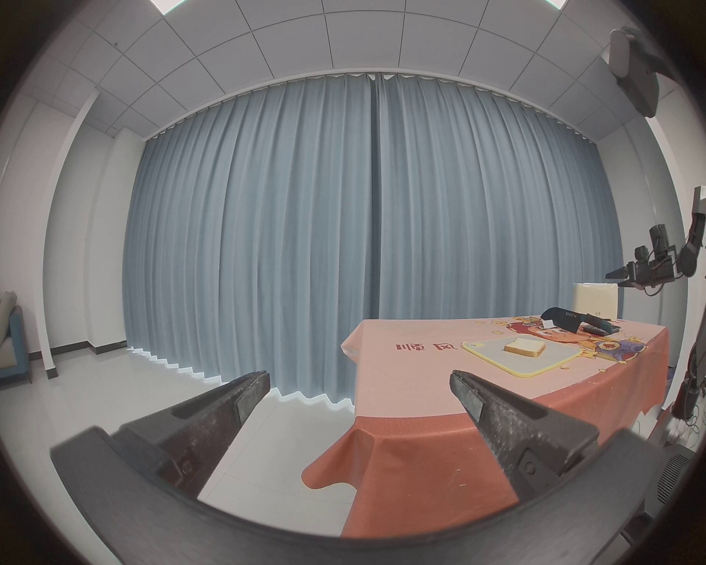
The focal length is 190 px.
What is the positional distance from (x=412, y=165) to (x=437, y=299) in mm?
951

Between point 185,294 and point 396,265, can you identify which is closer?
point 396,265

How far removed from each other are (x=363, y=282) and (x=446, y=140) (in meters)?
1.29

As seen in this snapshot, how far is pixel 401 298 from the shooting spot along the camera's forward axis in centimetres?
121.7

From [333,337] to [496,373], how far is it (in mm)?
1055

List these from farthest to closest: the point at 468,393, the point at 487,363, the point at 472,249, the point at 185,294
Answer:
the point at 185,294, the point at 472,249, the point at 487,363, the point at 468,393

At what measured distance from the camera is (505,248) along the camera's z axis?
1.16 metres

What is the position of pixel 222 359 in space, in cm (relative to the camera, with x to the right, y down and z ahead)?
(-105.3, 62.5, 130.3)

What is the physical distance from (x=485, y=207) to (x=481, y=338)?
118.0cm

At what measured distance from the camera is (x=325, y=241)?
49.46 inches

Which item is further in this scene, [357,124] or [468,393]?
[357,124]

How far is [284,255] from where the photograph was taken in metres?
1.27

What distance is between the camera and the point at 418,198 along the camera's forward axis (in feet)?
3.95

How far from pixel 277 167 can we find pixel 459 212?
1.40m

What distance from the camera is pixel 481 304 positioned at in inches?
46.26

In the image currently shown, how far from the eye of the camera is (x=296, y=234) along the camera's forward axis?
4.247ft

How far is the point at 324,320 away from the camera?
126.3 cm

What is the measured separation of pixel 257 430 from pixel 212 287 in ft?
3.59

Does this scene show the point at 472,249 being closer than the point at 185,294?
Yes

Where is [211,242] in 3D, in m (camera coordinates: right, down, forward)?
(-1.139, -0.327, 1.317)

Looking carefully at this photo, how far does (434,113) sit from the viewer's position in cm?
119.0

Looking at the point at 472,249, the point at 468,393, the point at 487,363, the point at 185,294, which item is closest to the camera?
the point at 468,393

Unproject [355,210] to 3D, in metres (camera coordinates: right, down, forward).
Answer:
(0.016, -0.474, 1.223)
